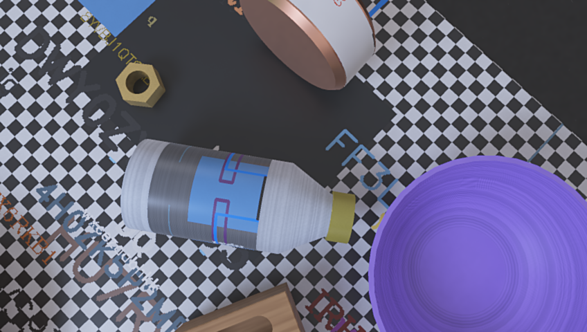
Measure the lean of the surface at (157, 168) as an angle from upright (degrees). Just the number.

71

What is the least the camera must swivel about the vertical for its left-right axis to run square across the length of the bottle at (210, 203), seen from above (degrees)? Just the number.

80

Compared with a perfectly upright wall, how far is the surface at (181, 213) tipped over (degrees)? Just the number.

62

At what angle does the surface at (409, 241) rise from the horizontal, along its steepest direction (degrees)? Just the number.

38

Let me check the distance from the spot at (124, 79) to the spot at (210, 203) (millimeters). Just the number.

115

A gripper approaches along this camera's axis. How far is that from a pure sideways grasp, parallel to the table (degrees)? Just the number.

83

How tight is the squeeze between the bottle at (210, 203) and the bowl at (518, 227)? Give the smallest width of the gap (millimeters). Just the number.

14

